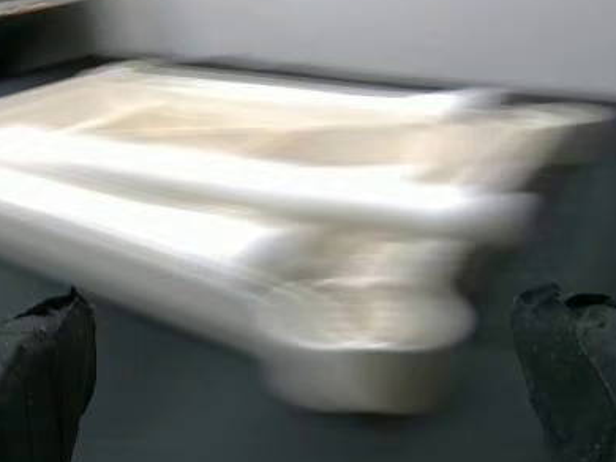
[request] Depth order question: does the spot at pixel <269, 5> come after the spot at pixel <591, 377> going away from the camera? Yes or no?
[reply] Yes
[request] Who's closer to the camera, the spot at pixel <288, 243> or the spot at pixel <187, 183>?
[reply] The spot at pixel <288, 243>
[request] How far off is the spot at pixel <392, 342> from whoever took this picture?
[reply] 261 mm
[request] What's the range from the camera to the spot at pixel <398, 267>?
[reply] 307 mm
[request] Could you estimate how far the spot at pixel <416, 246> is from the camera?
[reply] 313 mm
